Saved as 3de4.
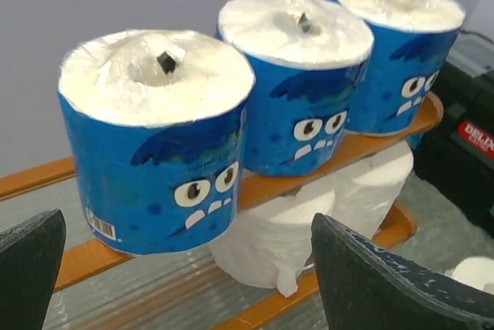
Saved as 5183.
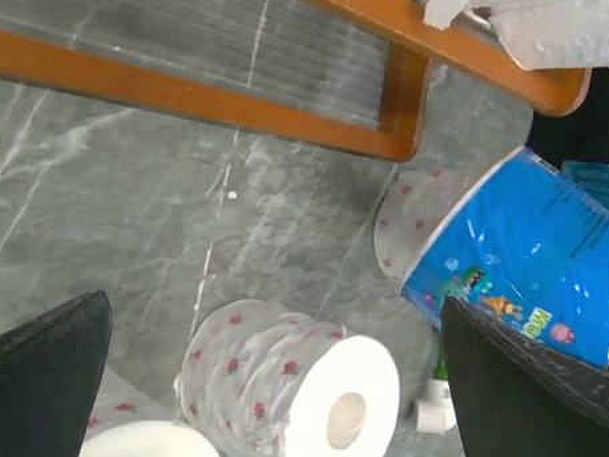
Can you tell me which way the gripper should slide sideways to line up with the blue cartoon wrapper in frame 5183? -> Right.
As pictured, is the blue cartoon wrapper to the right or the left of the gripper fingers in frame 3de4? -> Left.
